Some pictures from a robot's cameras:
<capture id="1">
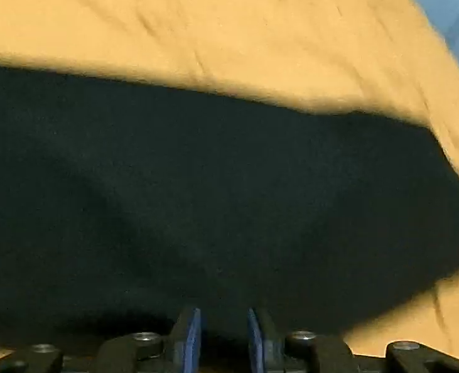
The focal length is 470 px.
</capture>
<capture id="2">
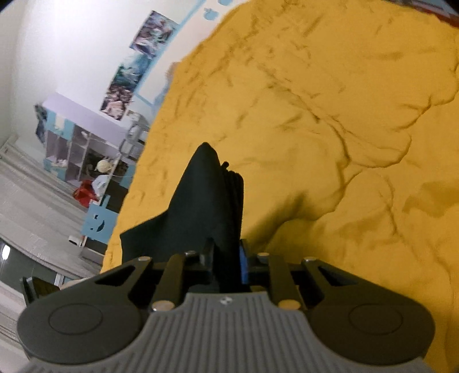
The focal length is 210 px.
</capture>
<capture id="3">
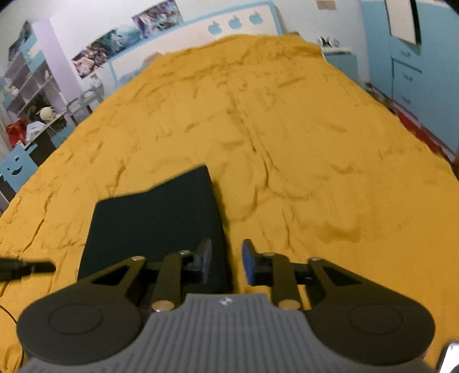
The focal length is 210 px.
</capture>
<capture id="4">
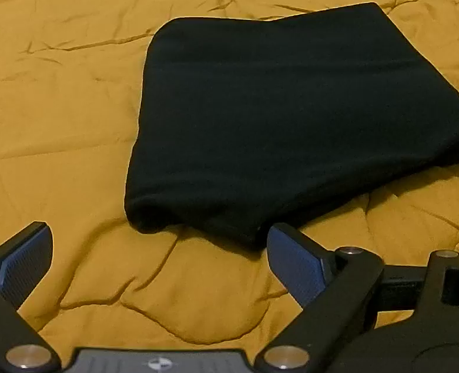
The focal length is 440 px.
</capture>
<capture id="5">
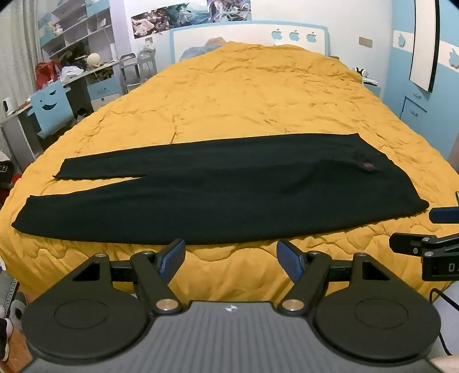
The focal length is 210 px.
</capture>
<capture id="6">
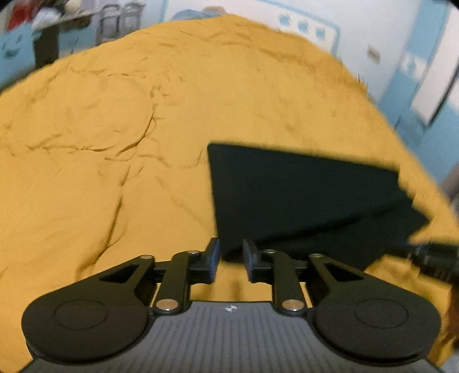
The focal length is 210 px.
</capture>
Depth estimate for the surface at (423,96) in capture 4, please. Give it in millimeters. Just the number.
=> 283
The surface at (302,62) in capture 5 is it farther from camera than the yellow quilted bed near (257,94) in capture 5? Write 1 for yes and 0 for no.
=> 1
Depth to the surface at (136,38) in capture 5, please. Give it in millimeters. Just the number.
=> 1717
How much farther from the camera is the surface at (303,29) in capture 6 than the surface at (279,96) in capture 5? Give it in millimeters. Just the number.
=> 520
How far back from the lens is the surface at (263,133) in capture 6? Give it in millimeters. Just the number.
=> 433
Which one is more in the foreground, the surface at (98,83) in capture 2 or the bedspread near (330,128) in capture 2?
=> bedspread near (330,128) in capture 2
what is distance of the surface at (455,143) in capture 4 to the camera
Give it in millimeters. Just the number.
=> 248
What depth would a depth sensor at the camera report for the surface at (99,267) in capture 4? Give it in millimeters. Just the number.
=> 223
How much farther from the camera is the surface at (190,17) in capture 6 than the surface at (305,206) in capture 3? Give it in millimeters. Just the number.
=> 807
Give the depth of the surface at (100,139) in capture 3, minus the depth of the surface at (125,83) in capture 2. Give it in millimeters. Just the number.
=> -908
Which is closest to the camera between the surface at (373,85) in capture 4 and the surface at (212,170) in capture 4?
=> surface at (212,170) in capture 4
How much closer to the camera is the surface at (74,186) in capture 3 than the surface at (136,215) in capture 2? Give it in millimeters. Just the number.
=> 355
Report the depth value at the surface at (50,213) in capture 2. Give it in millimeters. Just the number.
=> 2161
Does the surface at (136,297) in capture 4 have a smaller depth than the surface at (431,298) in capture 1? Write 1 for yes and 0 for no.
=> 1
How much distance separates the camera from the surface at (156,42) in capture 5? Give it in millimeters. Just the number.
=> 1764
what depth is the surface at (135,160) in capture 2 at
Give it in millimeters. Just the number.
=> 1954
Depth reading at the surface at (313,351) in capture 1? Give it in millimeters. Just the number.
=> 98
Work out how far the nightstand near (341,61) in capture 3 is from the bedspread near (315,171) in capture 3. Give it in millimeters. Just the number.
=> 1341
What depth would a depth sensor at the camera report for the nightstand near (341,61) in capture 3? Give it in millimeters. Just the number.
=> 1097
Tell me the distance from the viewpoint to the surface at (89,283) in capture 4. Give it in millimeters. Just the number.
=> 217
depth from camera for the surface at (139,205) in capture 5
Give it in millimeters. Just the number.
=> 355
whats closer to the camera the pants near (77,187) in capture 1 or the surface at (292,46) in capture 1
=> pants near (77,187) in capture 1
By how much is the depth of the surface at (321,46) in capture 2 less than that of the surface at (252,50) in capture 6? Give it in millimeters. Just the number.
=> 667
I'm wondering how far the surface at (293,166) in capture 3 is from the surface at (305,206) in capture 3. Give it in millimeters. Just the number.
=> 82
